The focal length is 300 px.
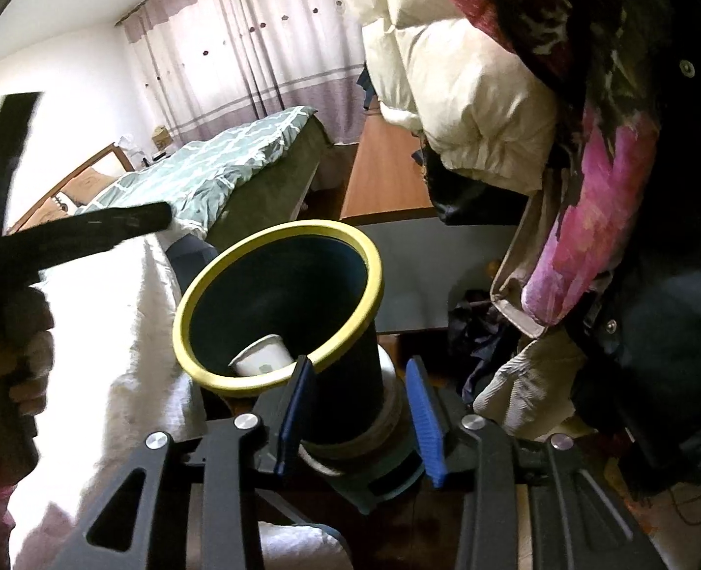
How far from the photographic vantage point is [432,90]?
174 mm

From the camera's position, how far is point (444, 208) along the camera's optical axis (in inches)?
15.07

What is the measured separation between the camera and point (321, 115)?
8.332 ft

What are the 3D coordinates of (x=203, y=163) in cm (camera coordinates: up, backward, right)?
(67.1, -143.1, -81.1)

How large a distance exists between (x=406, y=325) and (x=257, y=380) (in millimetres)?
638

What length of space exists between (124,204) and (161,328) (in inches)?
71.06

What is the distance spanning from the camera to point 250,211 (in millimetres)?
1090

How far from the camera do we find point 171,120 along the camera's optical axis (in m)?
2.574

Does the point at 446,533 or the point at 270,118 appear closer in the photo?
the point at 446,533

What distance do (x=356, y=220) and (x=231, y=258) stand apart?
0.307 metres

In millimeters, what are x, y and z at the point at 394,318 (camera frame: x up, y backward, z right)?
(-91, -801, 119)

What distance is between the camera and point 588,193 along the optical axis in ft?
0.400

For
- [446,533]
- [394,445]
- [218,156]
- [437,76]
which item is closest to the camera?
[437,76]

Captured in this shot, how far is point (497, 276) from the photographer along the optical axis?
266 millimetres

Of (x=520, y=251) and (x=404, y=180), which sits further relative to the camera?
(x=404, y=180)

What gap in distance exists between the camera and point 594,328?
16.0 centimetres

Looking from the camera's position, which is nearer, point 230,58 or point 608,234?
point 608,234

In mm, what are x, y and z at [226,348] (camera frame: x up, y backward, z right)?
(-80, -355, -158)

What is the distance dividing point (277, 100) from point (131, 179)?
1553 millimetres

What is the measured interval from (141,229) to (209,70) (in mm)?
3281

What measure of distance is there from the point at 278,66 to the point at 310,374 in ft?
10.069

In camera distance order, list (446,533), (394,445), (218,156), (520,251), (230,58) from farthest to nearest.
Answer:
1. (230,58)
2. (218,156)
3. (446,533)
4. (394,445)
5. (520,251)

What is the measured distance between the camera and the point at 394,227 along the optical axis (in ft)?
1.981
